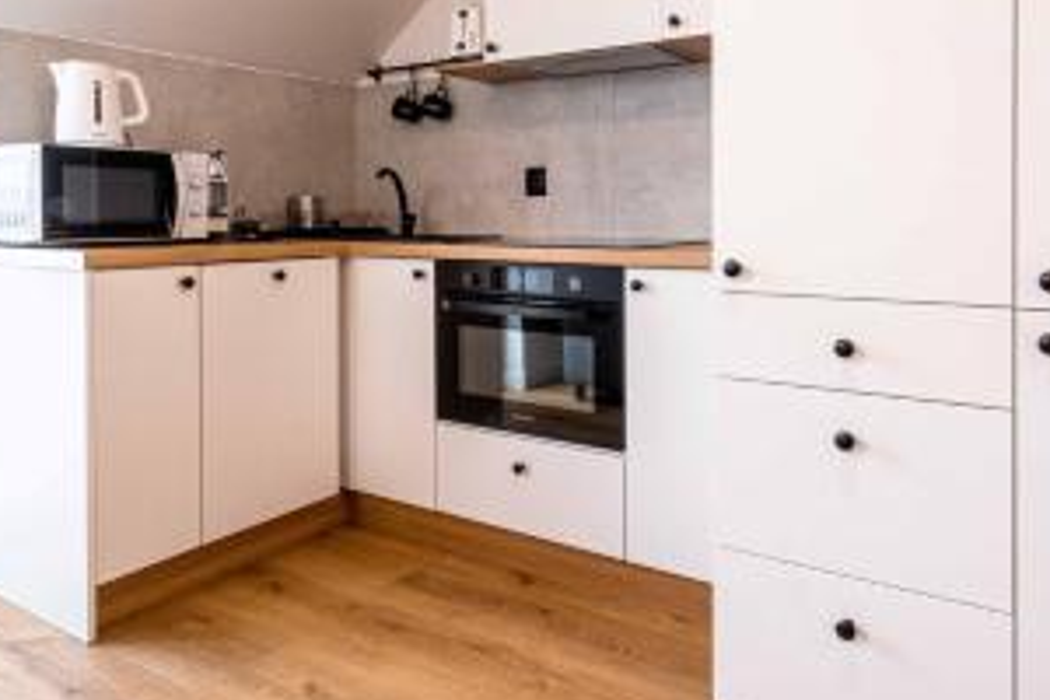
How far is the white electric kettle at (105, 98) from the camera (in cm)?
233.4
